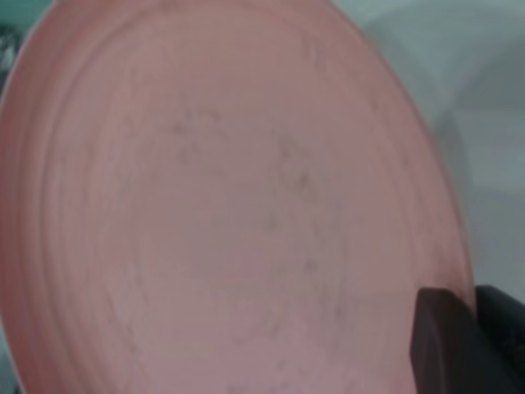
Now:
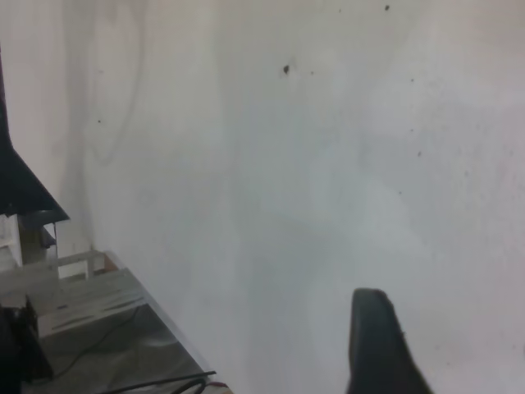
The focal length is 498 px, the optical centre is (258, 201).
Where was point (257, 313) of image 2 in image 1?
out of view
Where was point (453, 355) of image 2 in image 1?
out of view
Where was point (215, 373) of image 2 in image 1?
out of view
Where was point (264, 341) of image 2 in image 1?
out of view
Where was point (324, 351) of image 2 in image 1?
out of view
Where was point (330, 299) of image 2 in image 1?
out of view
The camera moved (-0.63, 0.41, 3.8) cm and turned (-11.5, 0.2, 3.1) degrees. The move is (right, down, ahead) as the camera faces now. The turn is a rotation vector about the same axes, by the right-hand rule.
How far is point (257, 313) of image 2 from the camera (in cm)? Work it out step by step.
In image 1: out of view, so can't triangulate
Depth: about 32.3 cm
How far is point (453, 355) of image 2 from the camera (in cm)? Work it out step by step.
In image 1: out of view, so can't triangulate
Depth: about 21.0 cm
